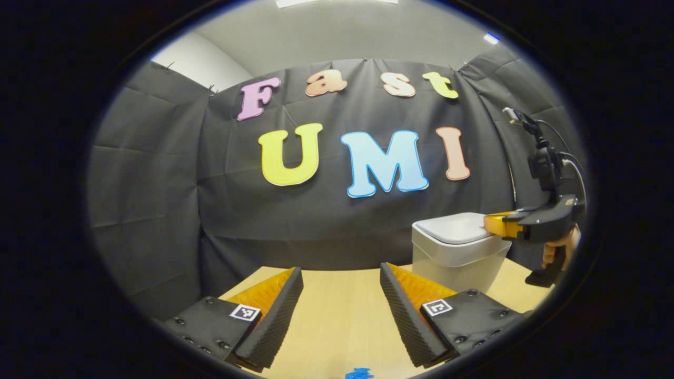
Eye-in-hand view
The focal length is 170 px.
the spot at (416, 123) distance to camera = 0.758 metres.
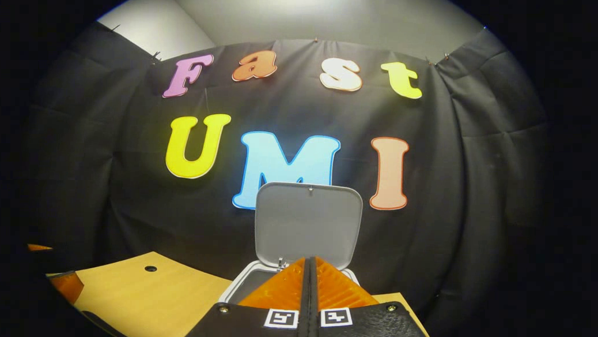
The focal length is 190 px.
the spot at (413, 156) distance to camera = 0.627 metres.
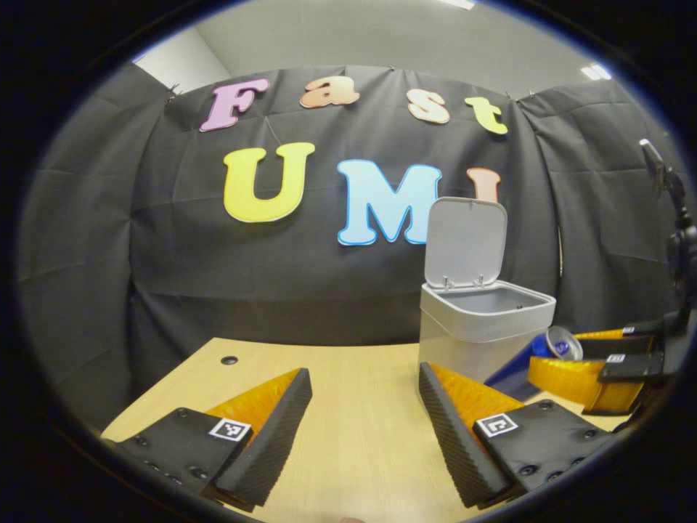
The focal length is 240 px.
the spot at (526, 322) distance to camera = 0.281 metres.
